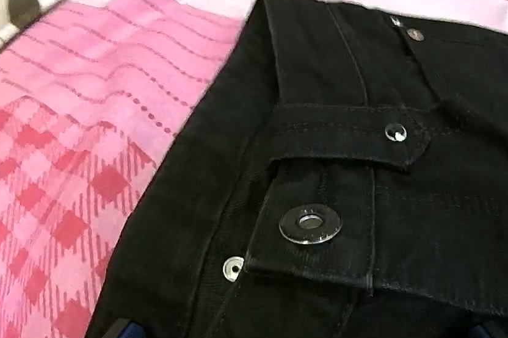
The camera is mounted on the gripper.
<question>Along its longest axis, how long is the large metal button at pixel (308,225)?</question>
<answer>1.8 centimetres</answer>
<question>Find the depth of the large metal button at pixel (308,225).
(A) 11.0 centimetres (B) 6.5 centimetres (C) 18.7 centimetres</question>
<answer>A</answer>
